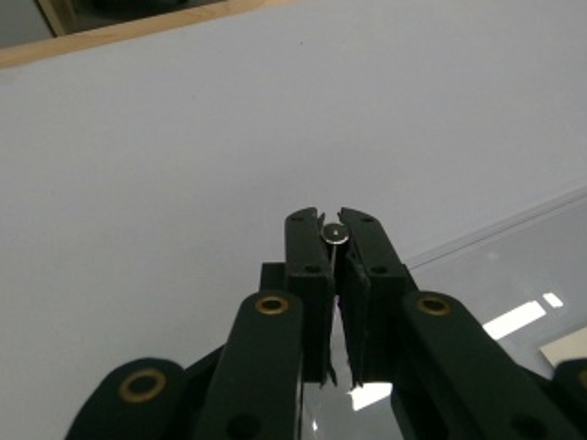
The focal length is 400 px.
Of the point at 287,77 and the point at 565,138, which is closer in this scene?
the point at 565,138

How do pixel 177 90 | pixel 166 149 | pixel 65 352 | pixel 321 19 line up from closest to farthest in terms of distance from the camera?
pixel 65 352 → pixel 166 149 → pixel 177 90 → pixel 321 19

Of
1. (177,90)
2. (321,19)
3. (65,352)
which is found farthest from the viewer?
(321,19)

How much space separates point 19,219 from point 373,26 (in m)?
0.244

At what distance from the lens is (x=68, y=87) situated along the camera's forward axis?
240 millimetres

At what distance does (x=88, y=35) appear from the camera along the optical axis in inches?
11.78

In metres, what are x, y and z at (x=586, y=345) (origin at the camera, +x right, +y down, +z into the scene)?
(0.102, 0.044, 0.139)

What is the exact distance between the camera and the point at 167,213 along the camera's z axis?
17.8 centimetres

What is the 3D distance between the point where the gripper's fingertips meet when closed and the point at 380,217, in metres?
0.069

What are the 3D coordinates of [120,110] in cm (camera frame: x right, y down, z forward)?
(-9.8, -6.2, 22.4)

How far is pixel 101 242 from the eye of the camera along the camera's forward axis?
6.67 inches

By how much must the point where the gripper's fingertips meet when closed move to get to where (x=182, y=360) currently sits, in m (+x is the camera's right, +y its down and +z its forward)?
(-0.046, 0.041, 0.023)

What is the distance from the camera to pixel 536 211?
0.576 feet

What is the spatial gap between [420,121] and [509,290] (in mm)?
101

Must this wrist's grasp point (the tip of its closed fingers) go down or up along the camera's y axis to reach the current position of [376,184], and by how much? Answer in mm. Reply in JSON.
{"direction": "up", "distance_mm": 24}

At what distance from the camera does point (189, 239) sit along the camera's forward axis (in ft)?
0.557

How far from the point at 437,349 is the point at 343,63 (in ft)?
0.724

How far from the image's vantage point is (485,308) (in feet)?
0.487

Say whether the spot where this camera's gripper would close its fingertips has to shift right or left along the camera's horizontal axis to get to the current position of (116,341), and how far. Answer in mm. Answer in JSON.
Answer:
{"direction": "left", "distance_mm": 72}

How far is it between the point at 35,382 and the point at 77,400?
1.8 cm

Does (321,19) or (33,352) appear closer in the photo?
(33,352)

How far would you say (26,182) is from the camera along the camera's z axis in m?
0.192

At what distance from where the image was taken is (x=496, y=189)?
184mm

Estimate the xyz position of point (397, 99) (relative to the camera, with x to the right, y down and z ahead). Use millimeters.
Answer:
(58, -68, 225)

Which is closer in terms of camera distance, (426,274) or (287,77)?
(426,274)

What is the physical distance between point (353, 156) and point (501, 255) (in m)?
0.080

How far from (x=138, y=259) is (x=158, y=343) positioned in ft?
0.127
